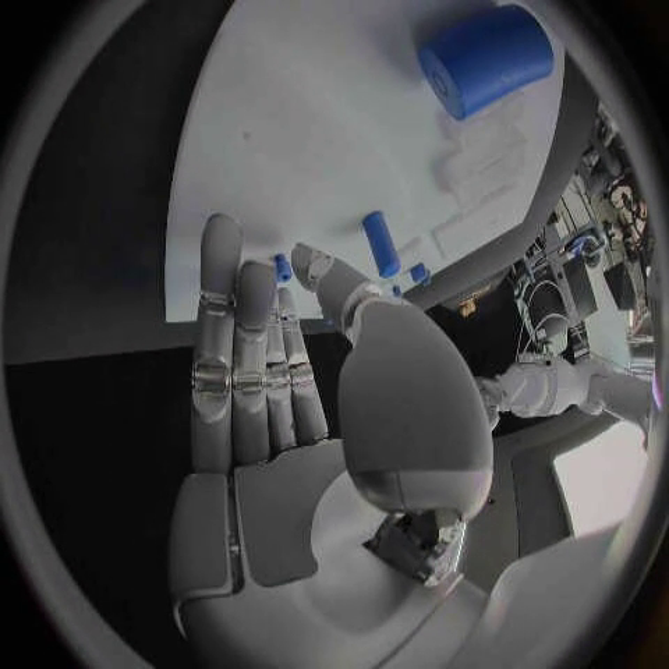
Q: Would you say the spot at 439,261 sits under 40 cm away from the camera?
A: Yes
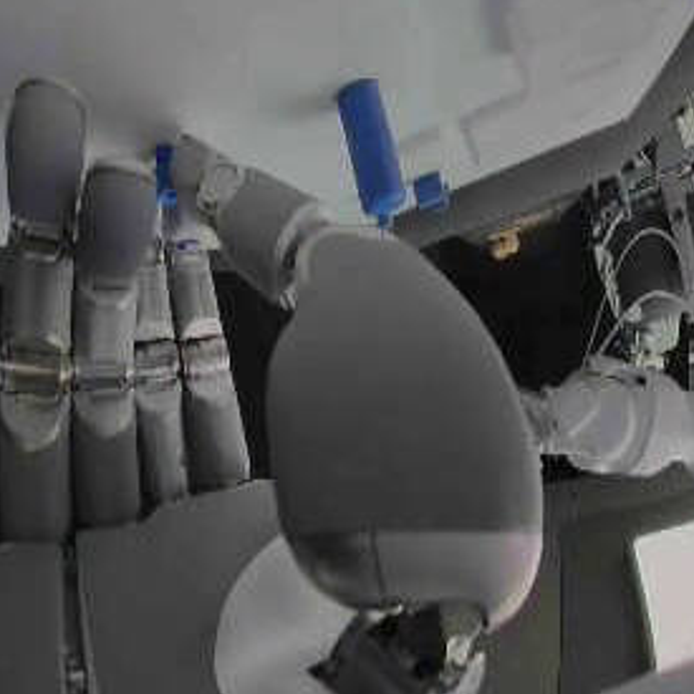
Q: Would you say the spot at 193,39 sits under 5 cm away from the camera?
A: No
